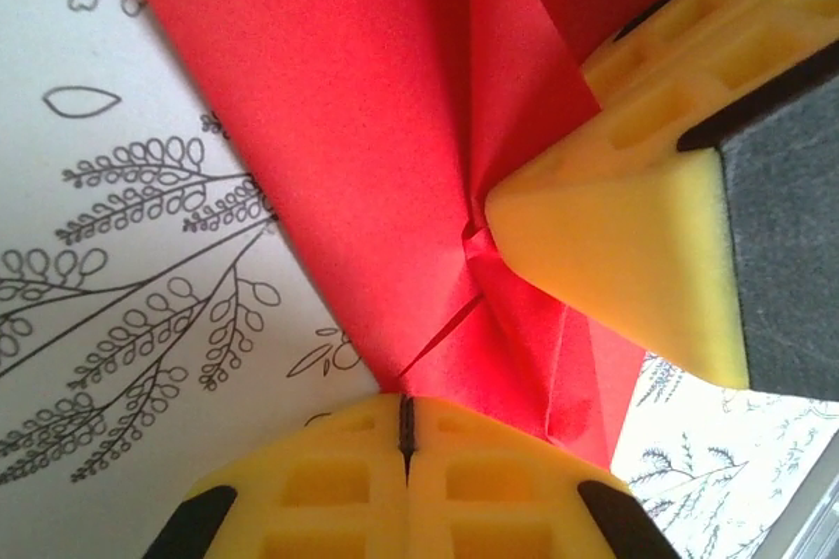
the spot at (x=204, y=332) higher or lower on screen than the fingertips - Higher.
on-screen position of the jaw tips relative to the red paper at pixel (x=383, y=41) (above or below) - Below.
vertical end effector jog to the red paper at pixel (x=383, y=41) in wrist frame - 0.062 m up.
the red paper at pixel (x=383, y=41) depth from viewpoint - 0.074 m.
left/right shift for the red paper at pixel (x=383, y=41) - 0.004 m left.
